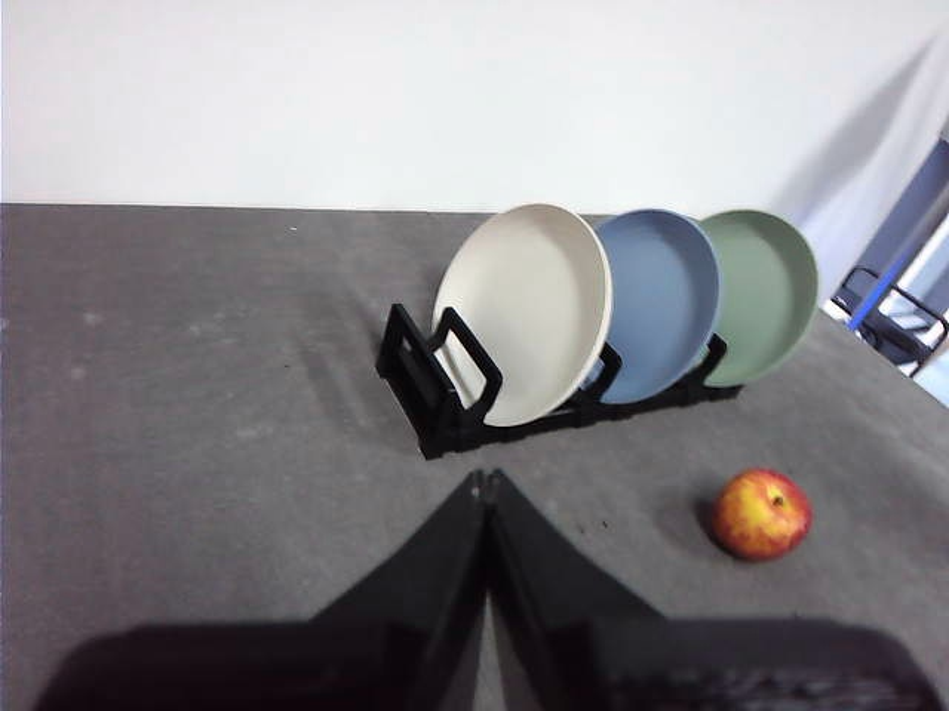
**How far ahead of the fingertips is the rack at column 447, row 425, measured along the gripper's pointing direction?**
Estimated 38.4 cm.

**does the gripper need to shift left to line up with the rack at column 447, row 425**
Yes

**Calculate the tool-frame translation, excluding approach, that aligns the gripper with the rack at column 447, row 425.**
You'd move 3.2 cm to the left and 17.6 cm down.

